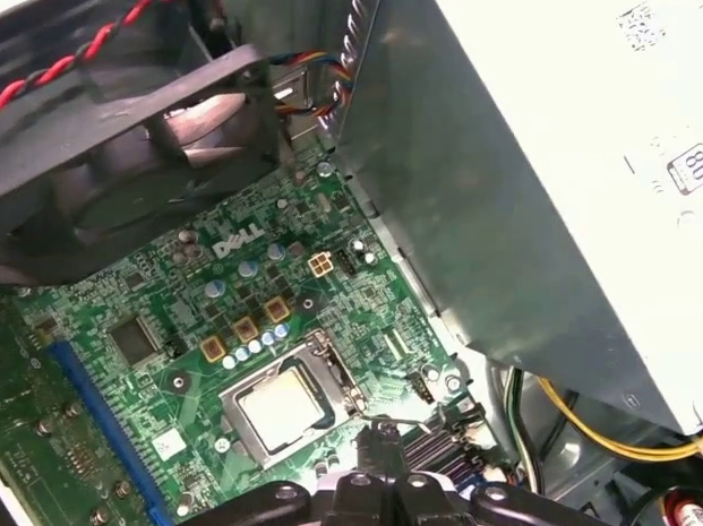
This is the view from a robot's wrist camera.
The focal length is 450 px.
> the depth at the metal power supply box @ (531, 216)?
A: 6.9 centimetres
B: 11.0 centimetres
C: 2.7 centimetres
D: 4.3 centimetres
B
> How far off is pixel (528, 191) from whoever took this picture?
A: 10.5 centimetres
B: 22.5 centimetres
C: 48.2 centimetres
A
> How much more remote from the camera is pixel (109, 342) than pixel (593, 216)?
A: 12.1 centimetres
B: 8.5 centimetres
A
